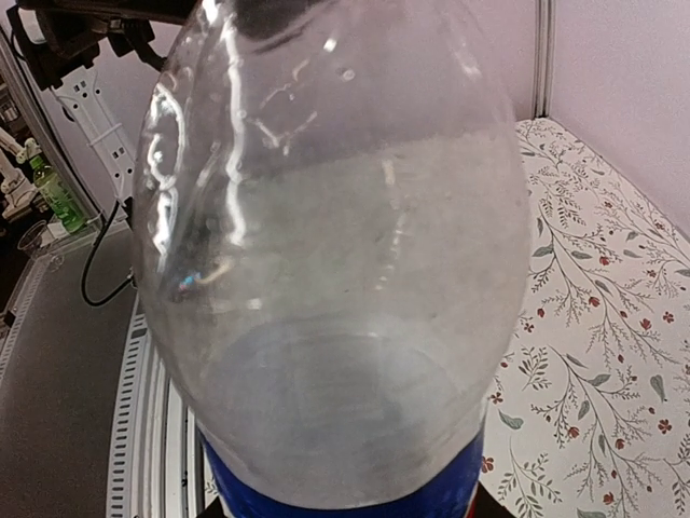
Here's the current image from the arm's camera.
(1) Ranking the surface at <86, 64> and the surface at <629, 98> by distance from the camera, which comes out farther?
Solution: the surface at <629, 98>
(2) Tell me how far into the scene the surface at <82, 427> sits, measured from the camera. [mm] A rough figure will do.
Solution: 368 mm
(3) Which object has the greater depth, the surface at <576, 236> or the surface at <635, 383>?
Solution: the surface at <576, 236>
(4) How far back from the lens is the surface at <507, 92>? [mm] A rough figure will do.
Solution: 693 mm
(5) Check: the surface at <85, 229> nearer than 470 mm to camera? True or false?
Solution: false
(6) What's the length of the vector from the surface at <82, 427> to the surface at <576, 236>? [mm] A rough figure will do.
Solution: 725 mm
